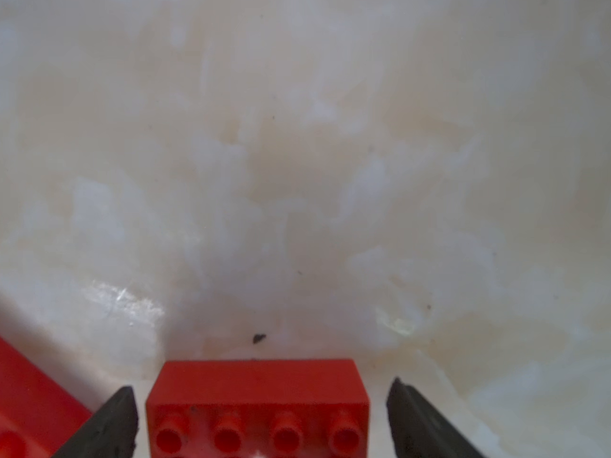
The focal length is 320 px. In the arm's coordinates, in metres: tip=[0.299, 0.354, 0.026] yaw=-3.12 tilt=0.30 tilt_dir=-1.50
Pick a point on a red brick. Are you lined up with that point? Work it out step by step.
Red brick: at (257, 428)
Spot straight below the gripper: (268, 412)
Offset right in the picture ~ -0.003 m
Offset up in the picture ~ 0.001 m
Picture right, in the arm's axes = (cos(yaw), sin(yaw)) = (cos(-3.12), sin(-3.12)) = (-1.000, -0.022)
Picture up, in the arm's axes = (-sin(yaw), cos(yaw)) = (0.022, -1.000)
Move = offset right * picture right + offset up * picture up = -0.003 * (-1.000, -0.022) + 0.001 * (0.022, -1.000) = (0.003, -0.001) m
Goal = tip + move = (0.299, 0.354) + (0.003, -0.001) = (0.302, 0.353) m
Length of the move = sqrt(0.003**2 + (-0.001)**2) = 0.003 m
Lined up (within 0.02 m)? 0.003 < 0.02, so yes
